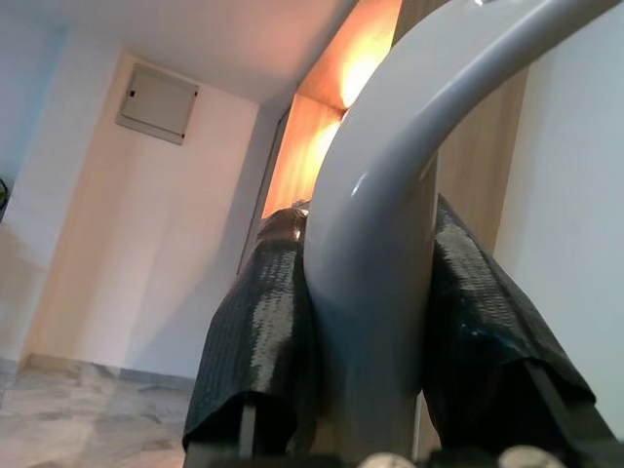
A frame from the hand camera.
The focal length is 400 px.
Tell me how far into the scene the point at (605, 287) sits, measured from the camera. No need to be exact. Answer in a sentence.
The depth of the point at (605, 287) is 78 cm.
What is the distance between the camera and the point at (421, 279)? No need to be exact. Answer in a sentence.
The distance from the camera to the point at (421, 279) is 6 cm.
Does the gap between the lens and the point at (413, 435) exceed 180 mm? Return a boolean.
False
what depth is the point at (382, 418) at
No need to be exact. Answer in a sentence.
The distance from the camera to the point at (382, 418) is 7 cm.
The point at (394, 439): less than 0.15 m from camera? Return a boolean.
True
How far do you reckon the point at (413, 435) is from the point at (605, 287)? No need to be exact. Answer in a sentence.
From the point at (413, 435) to the point at (605, 287) it is 90 cm.
